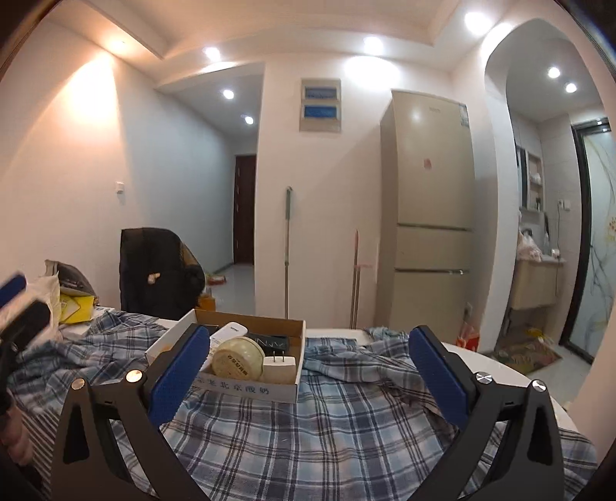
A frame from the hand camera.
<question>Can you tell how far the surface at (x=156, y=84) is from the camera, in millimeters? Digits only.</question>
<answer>1600</answer>
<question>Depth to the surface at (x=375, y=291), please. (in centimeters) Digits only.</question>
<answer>173.9</answer>
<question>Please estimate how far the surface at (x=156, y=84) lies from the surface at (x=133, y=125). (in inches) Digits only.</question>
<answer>22.6</answer>
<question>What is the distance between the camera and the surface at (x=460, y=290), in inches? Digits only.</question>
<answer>47.9</answer>
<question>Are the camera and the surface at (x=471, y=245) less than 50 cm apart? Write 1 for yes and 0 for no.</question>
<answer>0</answer>
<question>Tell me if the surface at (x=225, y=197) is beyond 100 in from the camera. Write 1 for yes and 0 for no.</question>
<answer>1</answer>
